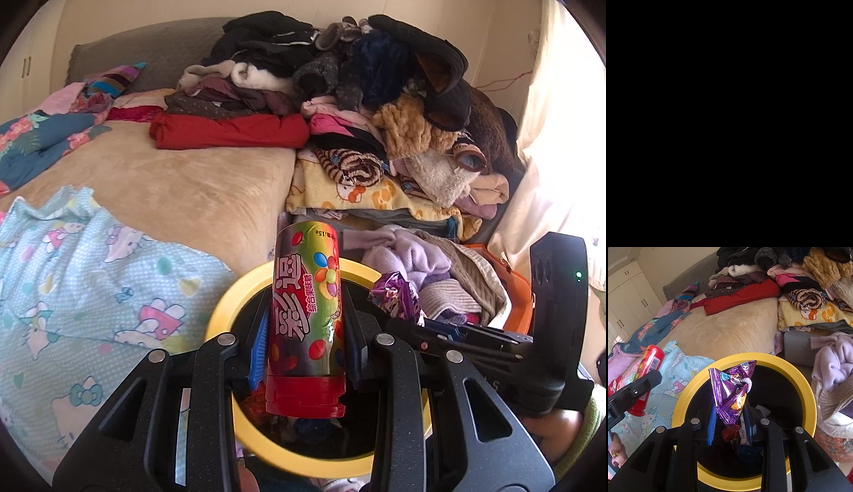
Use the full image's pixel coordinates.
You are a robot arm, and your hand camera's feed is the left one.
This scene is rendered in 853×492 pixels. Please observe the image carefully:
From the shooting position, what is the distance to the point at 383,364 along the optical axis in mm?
69

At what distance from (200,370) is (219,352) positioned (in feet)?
0.036

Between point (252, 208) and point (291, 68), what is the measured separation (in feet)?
1.842

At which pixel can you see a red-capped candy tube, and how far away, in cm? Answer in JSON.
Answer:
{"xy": [306, 298], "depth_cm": 9.5}

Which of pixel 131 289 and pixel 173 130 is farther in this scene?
pixel 173 130

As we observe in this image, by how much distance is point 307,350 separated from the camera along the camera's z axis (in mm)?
85

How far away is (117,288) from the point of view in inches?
8.31

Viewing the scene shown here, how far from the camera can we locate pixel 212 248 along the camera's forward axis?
0.334m

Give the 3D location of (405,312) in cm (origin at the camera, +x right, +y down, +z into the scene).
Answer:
(8.3, 5.8, 16.9)

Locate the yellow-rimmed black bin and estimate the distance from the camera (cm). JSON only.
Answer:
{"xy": [223, 303], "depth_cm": 22.4}

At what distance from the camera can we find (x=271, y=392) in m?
0.082

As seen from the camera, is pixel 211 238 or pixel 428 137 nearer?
pixel 211 238

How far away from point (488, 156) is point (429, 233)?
0.386 meters

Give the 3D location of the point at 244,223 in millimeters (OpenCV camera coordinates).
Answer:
(-106, -33, 417)

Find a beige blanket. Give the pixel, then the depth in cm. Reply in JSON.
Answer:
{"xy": [171, 188], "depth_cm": 42.3}

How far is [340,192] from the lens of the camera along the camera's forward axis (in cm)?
74.6

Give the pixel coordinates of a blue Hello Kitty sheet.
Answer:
[75,287]

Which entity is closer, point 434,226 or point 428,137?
point 428,137

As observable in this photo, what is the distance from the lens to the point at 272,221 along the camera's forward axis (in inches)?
24.01

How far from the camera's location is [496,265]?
25.15 inches

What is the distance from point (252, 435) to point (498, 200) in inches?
39.24
